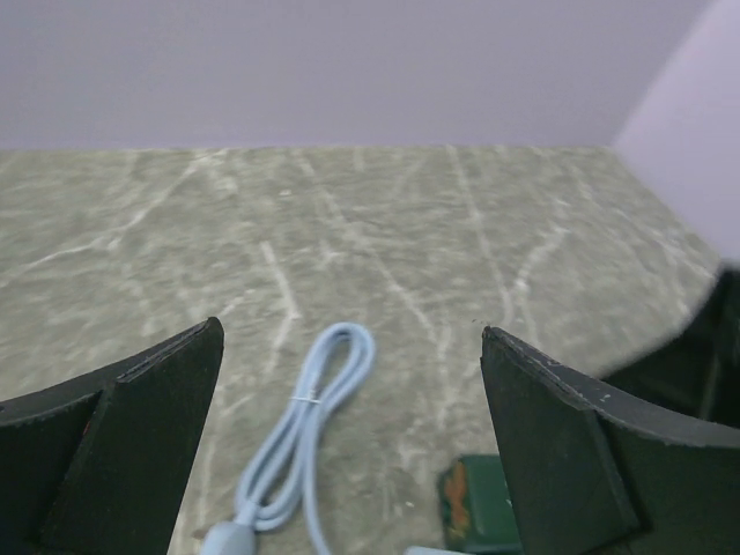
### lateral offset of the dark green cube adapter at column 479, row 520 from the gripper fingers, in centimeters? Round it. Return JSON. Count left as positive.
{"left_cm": -8}

